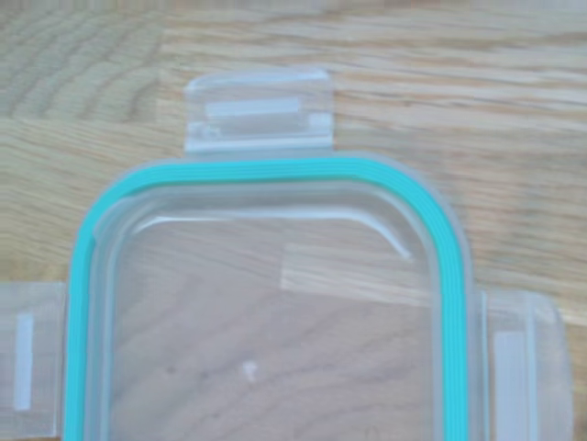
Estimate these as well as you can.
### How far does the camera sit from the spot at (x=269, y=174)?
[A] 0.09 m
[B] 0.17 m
[B]

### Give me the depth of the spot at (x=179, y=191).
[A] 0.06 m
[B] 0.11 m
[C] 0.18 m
[C]

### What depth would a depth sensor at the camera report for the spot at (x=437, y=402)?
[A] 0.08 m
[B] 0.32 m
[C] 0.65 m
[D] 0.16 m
[D]

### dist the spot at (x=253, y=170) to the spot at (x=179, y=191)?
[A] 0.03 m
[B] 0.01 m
[A]

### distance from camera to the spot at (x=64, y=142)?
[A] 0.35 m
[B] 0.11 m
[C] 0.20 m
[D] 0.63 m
[C]

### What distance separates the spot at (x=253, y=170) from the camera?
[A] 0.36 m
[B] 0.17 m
[B]

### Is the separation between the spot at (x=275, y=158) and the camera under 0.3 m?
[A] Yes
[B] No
[A]

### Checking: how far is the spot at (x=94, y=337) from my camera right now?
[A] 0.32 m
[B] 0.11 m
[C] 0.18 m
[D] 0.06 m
[C]

